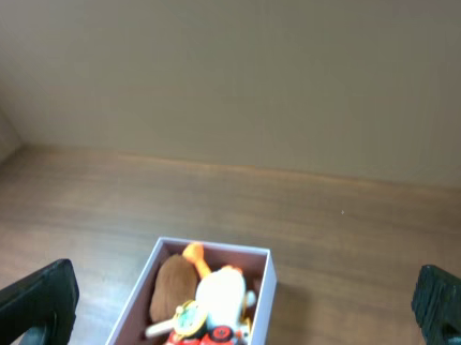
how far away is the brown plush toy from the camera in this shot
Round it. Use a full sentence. Measured from the camera, the brown plush toy is 51 cm away.
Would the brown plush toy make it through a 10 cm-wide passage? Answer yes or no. Yes.
